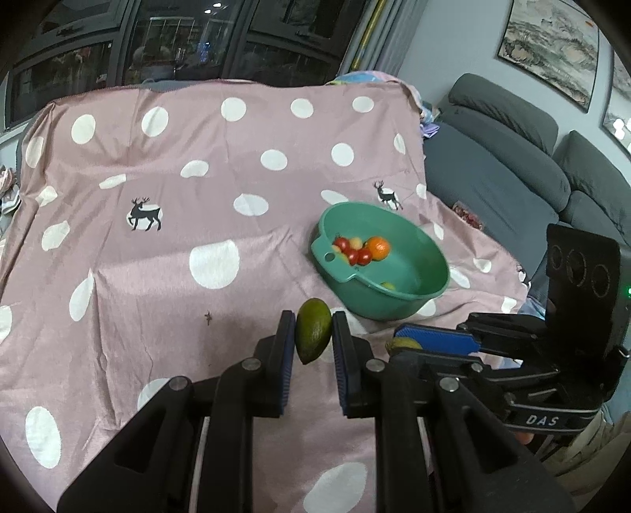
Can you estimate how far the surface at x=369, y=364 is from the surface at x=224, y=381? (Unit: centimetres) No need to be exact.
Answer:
My estimate is 5cm.
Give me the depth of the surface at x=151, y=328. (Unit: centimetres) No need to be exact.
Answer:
Approximately 21cm.
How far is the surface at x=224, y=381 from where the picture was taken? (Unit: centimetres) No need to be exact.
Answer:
Estimated at 7cm.
